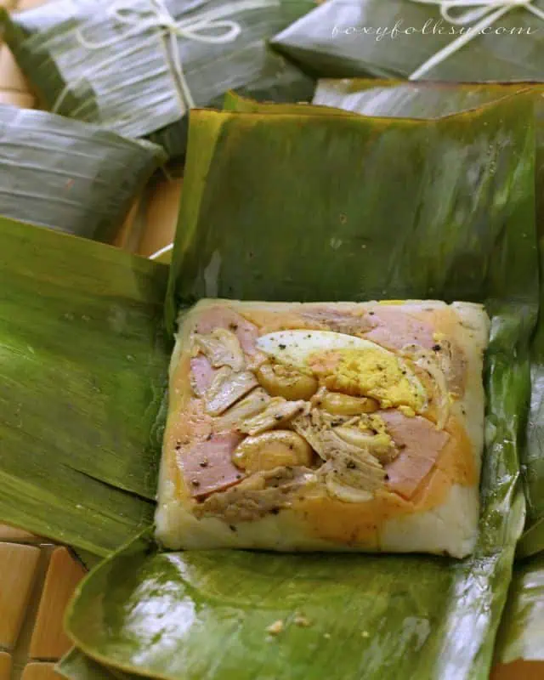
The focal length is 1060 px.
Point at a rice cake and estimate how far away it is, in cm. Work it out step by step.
Location: (324, 427)
Endpoints: (163, 443), (482, 412)
Size in pixels = √((482 − 163)² + (443 − 412)²) = 321 px
Physical size ≈ 11.2 cm
Depth = focal length × physical size / size in pixels = 1060 × 11.2 / 321 = 37.0 cm
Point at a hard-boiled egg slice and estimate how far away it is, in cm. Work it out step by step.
Location: (308, 344)
Endpoints: (257, 346), (386, 349)
Size in pixels = √((386 − 257)² + (349 − 346)²) = 129 px
Physical size ≈ 4.8 cm
Depth = focal length × physical size / size in pixels = 1060 × 4.8 / 129 = 39.4 cm
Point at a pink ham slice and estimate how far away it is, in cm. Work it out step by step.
Location: (411, 450)
Endpoints: (408, 497), (416, 416)
Size in pixels = √((416 − 408)² + (497 − 416)²) = 81 px
Physical size ≈ 2.8 cm
Depth = focal length × physical size / size in pixels = 1060 × 2.8 / 81 = 36.6 cm
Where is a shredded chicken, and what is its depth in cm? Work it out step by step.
Location: (257, 495)
Endpoints: (195, 516), (315, 475)
Size in pixels = √((315 − 195)² + (516 − 475)²) = 127 px
Physical size ≈ 4.3 cm
Depth = focal length × physical size / size in pixels = 1060 × 4.3 / 127 = 35.9 cm
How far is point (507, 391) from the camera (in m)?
0.390
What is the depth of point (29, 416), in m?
0.386
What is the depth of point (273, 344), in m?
0.393
